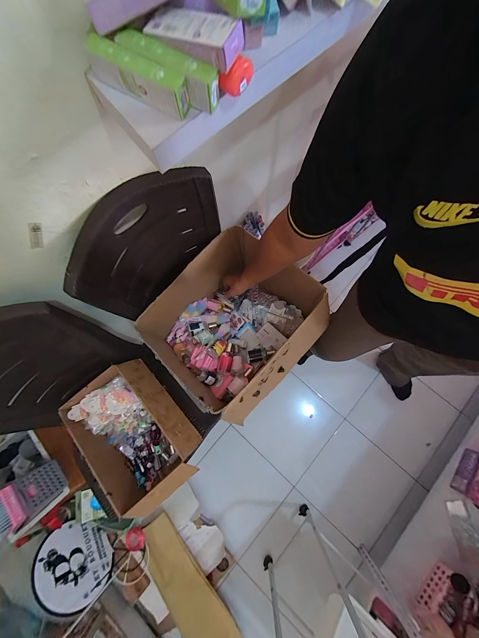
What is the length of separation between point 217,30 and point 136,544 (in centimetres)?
152.1

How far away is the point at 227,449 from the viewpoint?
117.2 centimetres

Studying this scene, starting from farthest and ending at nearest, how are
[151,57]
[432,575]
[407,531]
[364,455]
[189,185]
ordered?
[364,455] → [407,531] → [432,575] → [189,185] → [151,57]

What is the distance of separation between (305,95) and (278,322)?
633 mm

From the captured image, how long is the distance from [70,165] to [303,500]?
1428mm

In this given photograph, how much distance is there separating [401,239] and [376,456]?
44.69 inches

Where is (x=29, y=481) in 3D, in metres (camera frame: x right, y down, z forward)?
(-0.688, 0.531, 0.757)

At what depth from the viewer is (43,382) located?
2.021 ft

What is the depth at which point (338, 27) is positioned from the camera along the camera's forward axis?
34.3 cm

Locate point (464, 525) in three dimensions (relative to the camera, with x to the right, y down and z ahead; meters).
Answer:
(0.859, 0.791, 0.923)

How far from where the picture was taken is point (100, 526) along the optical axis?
100.0cm

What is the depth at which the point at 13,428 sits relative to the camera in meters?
0.620

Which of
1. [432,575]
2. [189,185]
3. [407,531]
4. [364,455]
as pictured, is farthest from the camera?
[364,455]

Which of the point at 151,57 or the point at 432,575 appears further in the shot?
the point at 432,575

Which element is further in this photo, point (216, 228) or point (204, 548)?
point (204, 548)

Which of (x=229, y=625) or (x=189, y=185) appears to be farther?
(x=229, y=625)

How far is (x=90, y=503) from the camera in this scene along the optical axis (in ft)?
3.174

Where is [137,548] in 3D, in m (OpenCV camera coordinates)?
(-0.432, 0.969, 0.990)

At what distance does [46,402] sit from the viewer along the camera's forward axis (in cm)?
66.1

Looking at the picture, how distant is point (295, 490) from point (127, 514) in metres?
0.825

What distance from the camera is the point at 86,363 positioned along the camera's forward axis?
66.8 cm

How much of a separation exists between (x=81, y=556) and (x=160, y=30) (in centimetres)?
149.6

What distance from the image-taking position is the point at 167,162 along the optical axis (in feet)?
1.082
